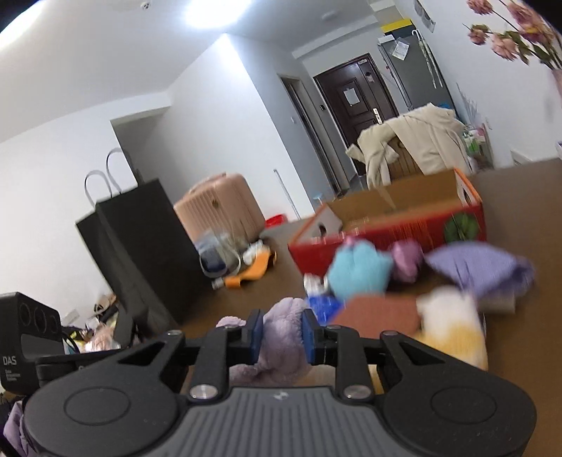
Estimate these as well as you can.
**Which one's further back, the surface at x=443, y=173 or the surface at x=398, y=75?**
The farther one is the surface at x=398, y=75.

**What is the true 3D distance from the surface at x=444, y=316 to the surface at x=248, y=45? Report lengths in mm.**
The distance is about 3721 mm.

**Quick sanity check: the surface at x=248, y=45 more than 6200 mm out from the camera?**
no

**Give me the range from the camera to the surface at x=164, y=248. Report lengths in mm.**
Roughly 591 mm.

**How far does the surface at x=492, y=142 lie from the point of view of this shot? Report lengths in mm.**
The camera is 1272 mm from the surface at x=492, y=142.

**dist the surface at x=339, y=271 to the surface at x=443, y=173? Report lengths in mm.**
The distance is about 350 mm.

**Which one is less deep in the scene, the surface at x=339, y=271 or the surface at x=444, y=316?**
It's the surface at x=444, y=316.

